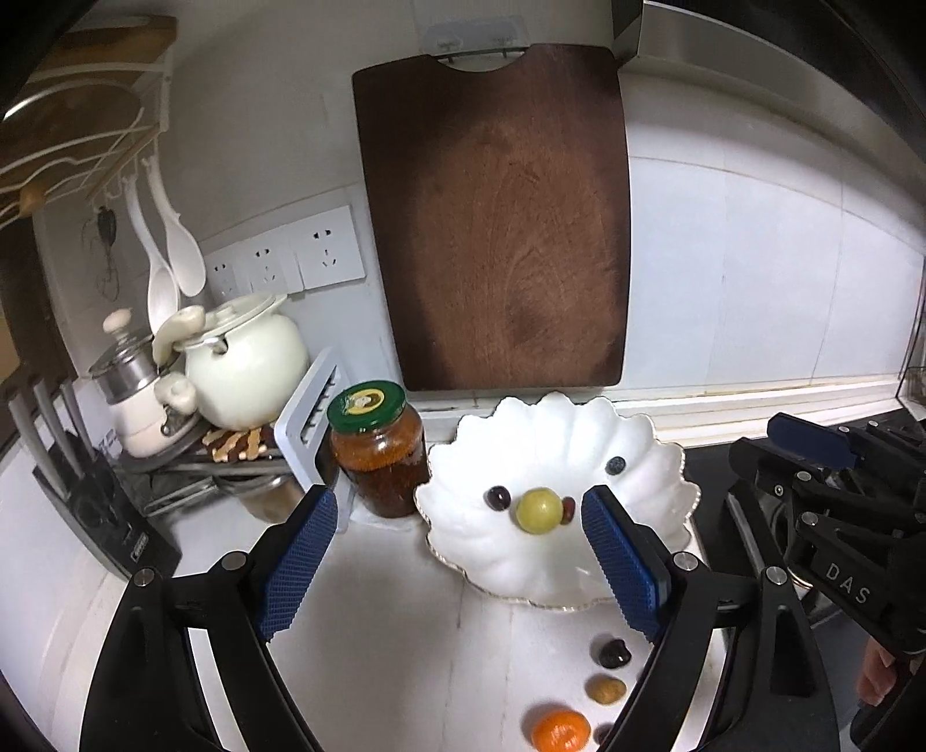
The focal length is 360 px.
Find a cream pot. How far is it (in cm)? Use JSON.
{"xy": [246, 353], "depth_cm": 31.7}
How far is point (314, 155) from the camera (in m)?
0.316
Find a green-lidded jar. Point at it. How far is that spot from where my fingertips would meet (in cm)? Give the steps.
Where the fingertips would meet: pixel (458, 485), depth ~ 13.1 cm
Green-lidded jar: pixel (377, 432), depth ~ 33.5 cm
Forward = object depth - fingertip depth = 33.5 - 13.1 = 20.4 cm
Right of the fingertips ~ -7.8 cm
Down from the fingertips ~ 0.3 cm
Straight-line distance = sqrt(forward**2 + right**2 + down**2) = sqrt(20.4**2 + (-7.8)**2 + 0.3**2) = 21.8 cm
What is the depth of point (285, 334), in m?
0.362
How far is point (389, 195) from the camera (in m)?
0.318
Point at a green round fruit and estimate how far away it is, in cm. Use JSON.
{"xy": [538, 512], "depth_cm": 33.1}
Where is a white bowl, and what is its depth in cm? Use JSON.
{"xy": [557, 445], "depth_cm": 44.2}
